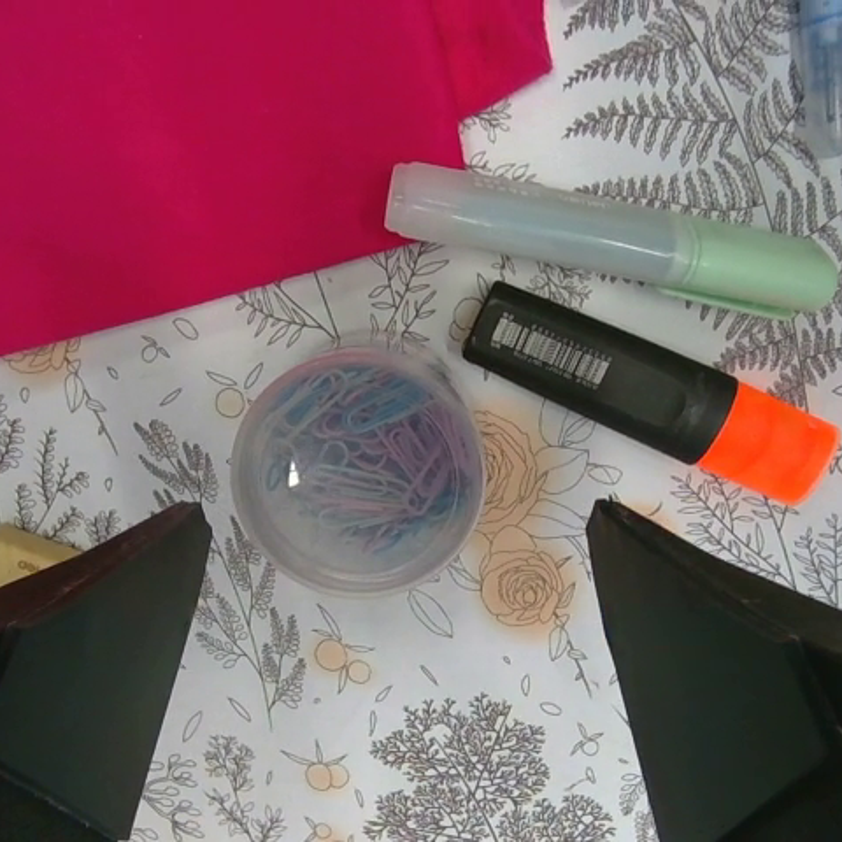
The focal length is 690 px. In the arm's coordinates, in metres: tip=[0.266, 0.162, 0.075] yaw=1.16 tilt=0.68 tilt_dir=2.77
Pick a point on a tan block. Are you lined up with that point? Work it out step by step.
Tan block: pixel (9, 553)
Where the gripper would land if lowered straight down: (398, 500)
Gap right in the image ~ -0.123 m
Gap up in the image ~ -0.031 m
Image right, in the arm's axes = (cos(yaw), sin(yaw)) = (cos(1.16), sin(1.16)) = (0.399, 0.917)
Image up, in the arm's axes = (-sin(yaw), cos(yaw)) = (-0.917, 0.399)
Move = gap right * image right + gap up * image up = -0.123 * (0.399, 0.917) + (-0.031) * (-0.917, 0.399) = (-0.021, -0.125) m
Goal = tip + move = (0.266, 0.162) + (-0.021, -0.125) = (0.245, 0.037) m
Length of the move = sqrt((-0.021)**2 + (-0.125)**2) = 0.127 m
Lined up (within 0.02 m)? 0.127 >= 0.02, so no
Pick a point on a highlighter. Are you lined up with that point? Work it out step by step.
Highlighter: pixel (669, 402)
Where the gripper would land if lowered straight down: (398, 500)
Gap right in the image ~ 0.073 m
Gap up in the image ~ 0.019 m
Image right, in the arm's axes = (cos(yaw), sin(yaw)) = (cos(1.16), sin(1.16)) = (0.399, 0.917)
Image up, in the arm's axes = (-sin(yaw), cos(yaw)) = (-0.917, 0.399)
Move = gap right * image right + gap up * image up = 0.073 * (0.399, 0.917) + 0.019 * (-0.917, 0.399) = (0.012, 0.075) m
Goal = tip + move = (0.266, 0.162) + (0.012, 0.075) = (0.278, 0.237) m
Length of the move = sqrt(0.012**2 + 0.075**2) = 0.076 m
Lined up (within 0.02 m)? 0.076 >= 0.02, so no
